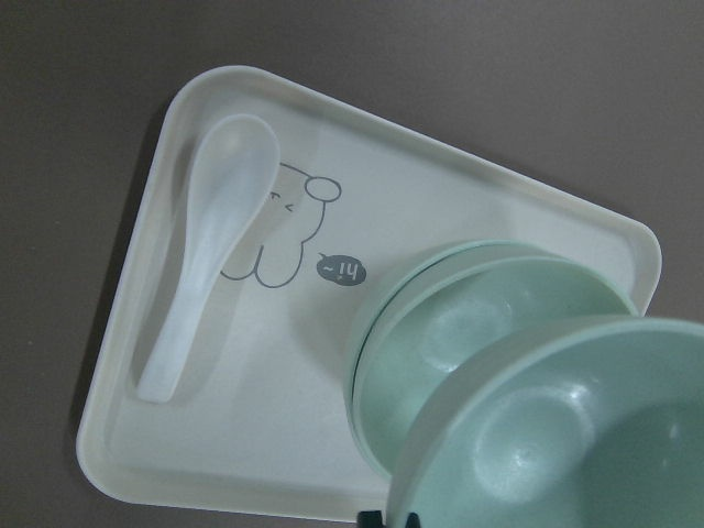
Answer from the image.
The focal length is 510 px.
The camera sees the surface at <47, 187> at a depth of 22.3 centimeters.
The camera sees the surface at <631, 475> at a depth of 20.1 centimeters.
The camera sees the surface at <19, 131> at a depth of 21.4 centimeters.
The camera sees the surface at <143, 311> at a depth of 24.4 centimeters.
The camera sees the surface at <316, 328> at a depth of 27.7 centimeters.
